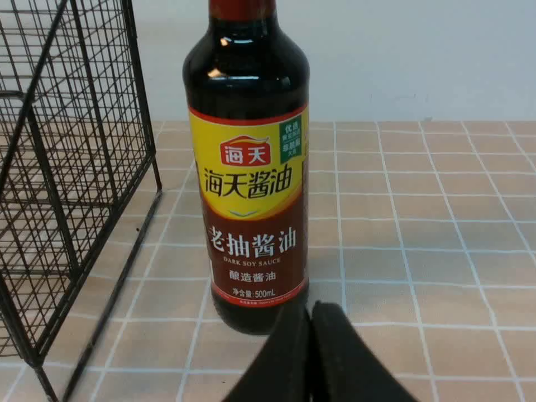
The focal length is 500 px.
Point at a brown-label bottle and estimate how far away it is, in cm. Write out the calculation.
Pixel: (250, 223)
Endpoints: (196, 167), (308, 167)
Size in pixels = 308 - 196 = 112 px
Actual size ≈ 6.1 cm
Distance = focal length * actual size / size in pixels = 500 * 6.1 / 112 = 27.2 cm
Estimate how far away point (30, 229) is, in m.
0.38
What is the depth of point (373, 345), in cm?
32.9
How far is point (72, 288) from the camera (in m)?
0.32
